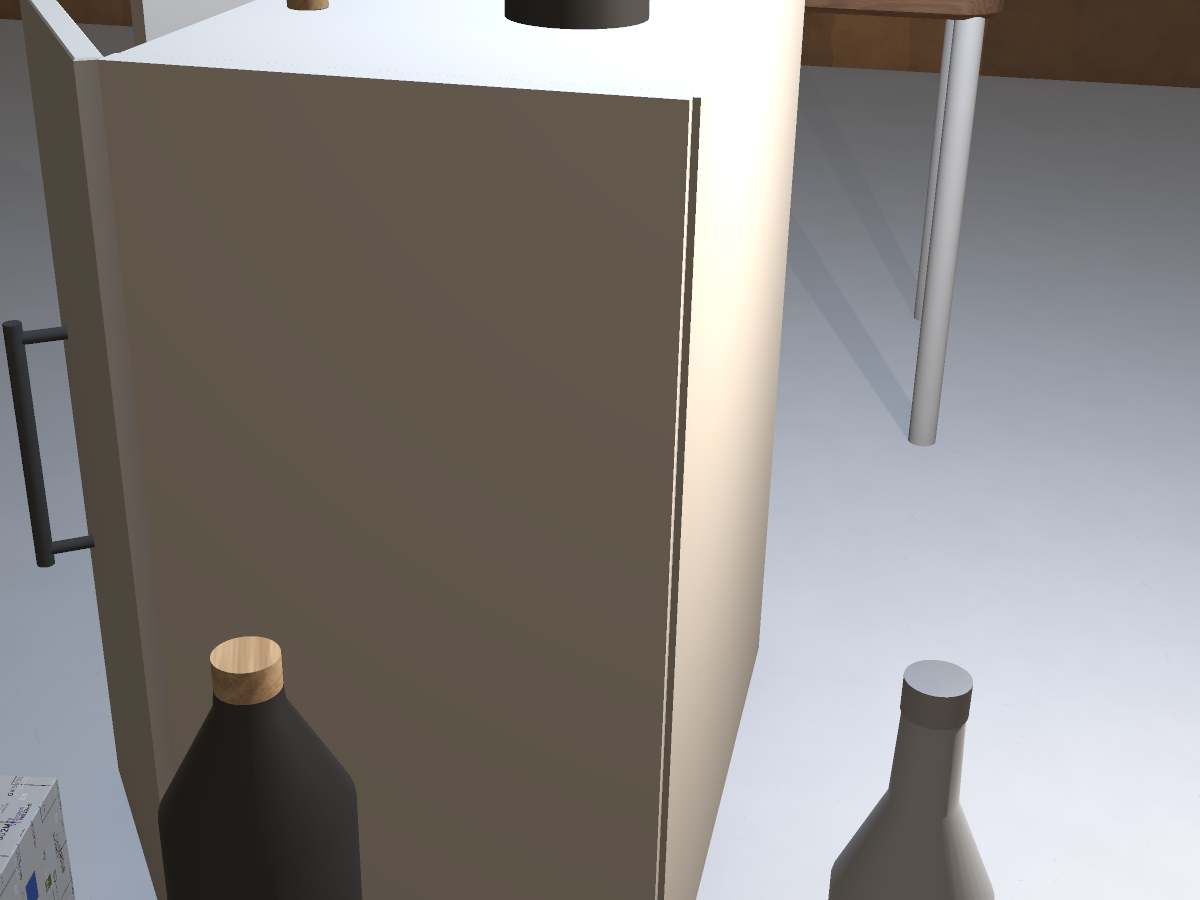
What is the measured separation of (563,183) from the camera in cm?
69.3

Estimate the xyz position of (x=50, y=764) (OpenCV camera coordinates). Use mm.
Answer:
(-388, 222, 1133)

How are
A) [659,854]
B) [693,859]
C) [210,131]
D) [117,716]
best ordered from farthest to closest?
[117,716]
[693,859]
[659,854]
[210,131]

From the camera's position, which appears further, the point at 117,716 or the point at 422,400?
the point at 117,716

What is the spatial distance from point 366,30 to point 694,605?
0.337m

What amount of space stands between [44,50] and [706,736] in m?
0.536

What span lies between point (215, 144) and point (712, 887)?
0.573 m

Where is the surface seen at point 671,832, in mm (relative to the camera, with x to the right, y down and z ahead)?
(38, 203, 852)

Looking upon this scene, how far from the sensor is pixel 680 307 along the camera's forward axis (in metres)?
0.705

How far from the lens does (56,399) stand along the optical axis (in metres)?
1.721

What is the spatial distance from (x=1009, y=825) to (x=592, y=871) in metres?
0.377

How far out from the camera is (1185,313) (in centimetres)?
204.2

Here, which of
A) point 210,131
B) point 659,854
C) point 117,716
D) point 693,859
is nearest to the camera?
point 210,131

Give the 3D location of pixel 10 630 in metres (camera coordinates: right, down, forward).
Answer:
(-0.475, 0.145, 1.294)

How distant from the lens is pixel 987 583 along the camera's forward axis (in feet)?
4.581

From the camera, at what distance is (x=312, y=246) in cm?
73.2

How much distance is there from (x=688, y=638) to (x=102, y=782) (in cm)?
50.1

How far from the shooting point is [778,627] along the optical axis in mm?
1322

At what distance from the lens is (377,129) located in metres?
0.702

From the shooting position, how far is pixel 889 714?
3.971 feet

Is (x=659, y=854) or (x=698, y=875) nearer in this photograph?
(x=659, y=854)

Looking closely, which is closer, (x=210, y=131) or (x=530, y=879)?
(x=210, y=131)

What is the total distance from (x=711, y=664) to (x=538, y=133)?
1.272 feet
